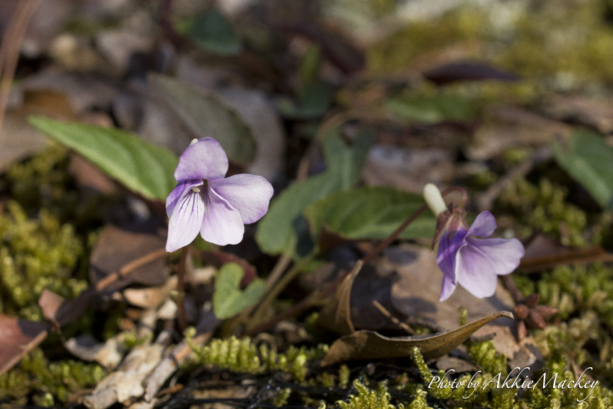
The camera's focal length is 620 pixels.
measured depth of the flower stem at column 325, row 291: 113 mm
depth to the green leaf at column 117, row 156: 118 mm
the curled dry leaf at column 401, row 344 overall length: 31 mm
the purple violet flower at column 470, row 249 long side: 19 mm
